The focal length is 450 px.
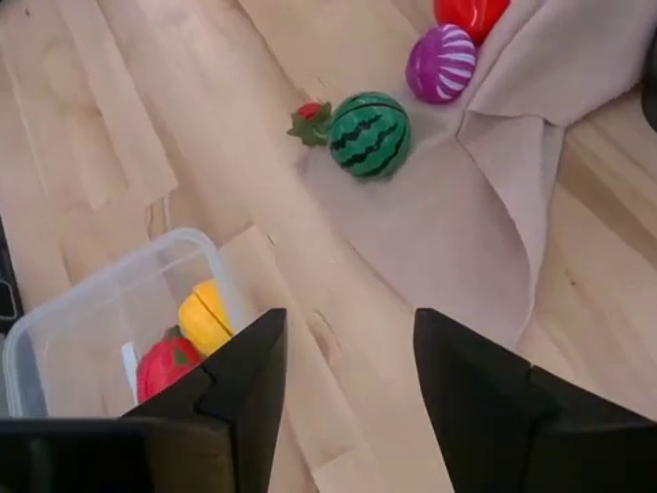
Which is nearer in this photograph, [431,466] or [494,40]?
[431,466]

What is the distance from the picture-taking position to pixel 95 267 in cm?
40.8

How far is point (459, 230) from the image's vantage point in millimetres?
326

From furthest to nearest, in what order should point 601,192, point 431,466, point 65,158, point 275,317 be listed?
point 65,158
point 601,192
point 431,466
point 275,317

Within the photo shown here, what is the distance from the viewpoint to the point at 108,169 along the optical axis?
43.9 cm

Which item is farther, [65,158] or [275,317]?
[65,158]

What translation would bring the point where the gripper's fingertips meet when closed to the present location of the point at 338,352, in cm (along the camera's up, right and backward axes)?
(-5.9, 0.0, -21.8)

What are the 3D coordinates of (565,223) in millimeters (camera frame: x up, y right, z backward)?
(16, 166, -314)

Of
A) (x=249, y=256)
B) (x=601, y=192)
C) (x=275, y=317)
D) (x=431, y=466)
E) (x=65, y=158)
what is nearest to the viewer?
(x=275, y=317)

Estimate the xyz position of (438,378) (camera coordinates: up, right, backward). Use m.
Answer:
(-0.027, 0.023, -0.092)

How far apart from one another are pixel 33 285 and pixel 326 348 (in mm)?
302

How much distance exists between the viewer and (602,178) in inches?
12.47

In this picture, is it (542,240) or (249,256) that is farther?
(249,256)

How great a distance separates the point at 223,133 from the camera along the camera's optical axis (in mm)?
414

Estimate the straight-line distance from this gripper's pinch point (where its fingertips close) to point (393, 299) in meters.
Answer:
0.22

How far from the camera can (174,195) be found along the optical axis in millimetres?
408

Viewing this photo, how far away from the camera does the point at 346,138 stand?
0.31 m

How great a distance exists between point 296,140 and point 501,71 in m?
0.17

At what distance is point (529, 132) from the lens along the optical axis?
0.32 metres

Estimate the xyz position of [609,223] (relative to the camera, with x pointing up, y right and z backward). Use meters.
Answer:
(0.015, 0.192, -0.307)

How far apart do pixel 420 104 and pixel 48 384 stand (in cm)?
39.7

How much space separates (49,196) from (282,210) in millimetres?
262

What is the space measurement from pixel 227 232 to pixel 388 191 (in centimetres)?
14.1

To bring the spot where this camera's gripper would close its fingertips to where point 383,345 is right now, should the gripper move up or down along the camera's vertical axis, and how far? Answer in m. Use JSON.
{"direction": "down", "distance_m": 0.052}

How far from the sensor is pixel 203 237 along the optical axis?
286 mm

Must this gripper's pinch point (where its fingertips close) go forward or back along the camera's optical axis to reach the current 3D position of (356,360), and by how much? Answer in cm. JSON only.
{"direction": "forward", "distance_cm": 21.3}

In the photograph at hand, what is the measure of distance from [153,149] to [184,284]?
145 millimetres
